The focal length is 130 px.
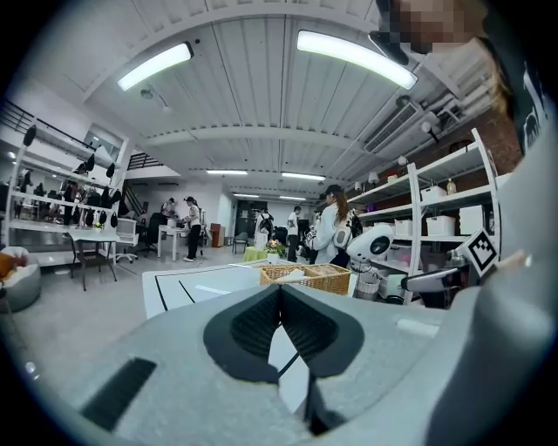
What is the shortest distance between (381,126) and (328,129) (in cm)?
101.9

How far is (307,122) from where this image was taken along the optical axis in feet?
6.849

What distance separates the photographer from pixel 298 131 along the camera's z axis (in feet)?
7.480

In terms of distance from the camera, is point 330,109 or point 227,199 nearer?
point 330,109

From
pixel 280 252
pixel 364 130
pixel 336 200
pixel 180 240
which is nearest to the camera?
pixel 280 252

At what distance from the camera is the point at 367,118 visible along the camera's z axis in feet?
5.557

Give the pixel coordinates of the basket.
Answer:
[305,277]

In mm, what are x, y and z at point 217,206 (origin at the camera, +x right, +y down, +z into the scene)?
(-2439, -562, 4930)

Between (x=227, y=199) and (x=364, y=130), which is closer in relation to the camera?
(x=364, y=130)

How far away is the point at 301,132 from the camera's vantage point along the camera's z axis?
2.283 metres

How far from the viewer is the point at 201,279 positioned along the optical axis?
1.469 ft

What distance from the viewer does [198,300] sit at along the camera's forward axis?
1.003ft

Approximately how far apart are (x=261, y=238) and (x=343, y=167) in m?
3.280

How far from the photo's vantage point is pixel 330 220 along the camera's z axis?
121.0 centimetres

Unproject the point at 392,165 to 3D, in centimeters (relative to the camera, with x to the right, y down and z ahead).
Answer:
(267.8, -130.1, 239.7)

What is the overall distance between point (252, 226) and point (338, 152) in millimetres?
4124

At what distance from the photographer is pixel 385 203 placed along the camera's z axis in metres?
2.588

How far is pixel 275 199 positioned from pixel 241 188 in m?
1.582
